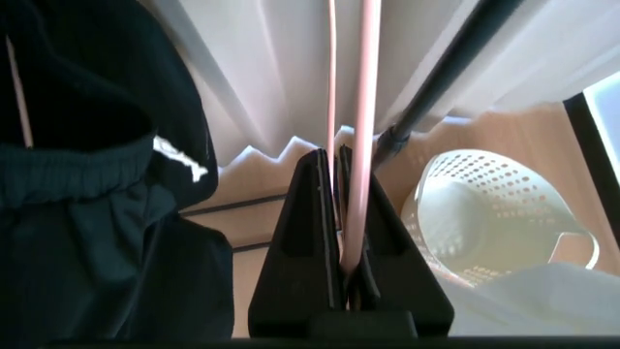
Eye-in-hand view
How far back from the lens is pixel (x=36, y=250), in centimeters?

22.2 cm.

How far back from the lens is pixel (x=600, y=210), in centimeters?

119.6 cm.

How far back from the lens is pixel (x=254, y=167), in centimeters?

126.1 cm.

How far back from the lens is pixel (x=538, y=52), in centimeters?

82.6 cm.

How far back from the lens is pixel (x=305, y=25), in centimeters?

58.3 cm.

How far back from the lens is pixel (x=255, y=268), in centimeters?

116.5 cm.

